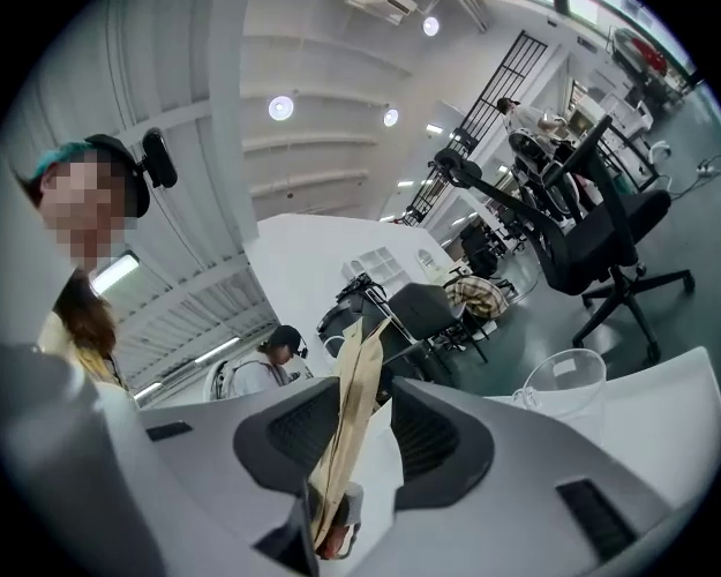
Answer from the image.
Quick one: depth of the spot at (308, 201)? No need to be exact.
~585 cm.
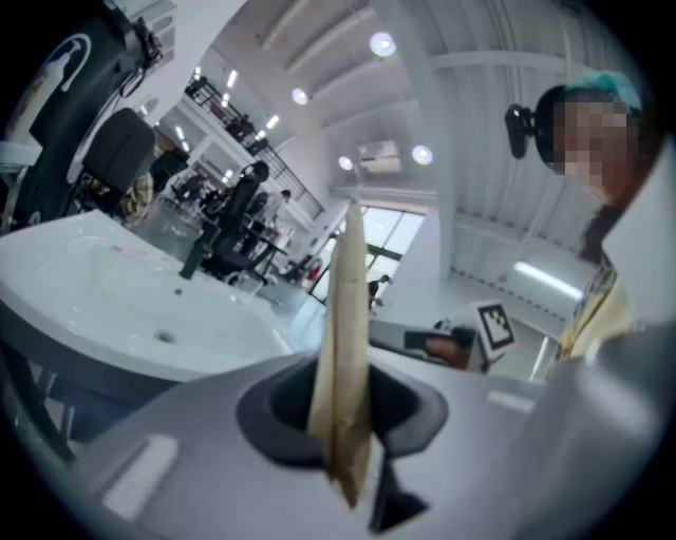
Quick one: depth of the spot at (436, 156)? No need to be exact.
~121 cm.
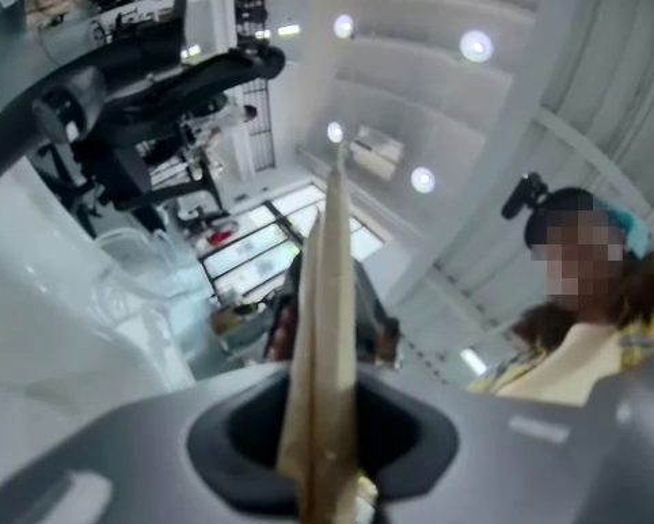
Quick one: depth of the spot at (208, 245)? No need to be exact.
~433 cm.
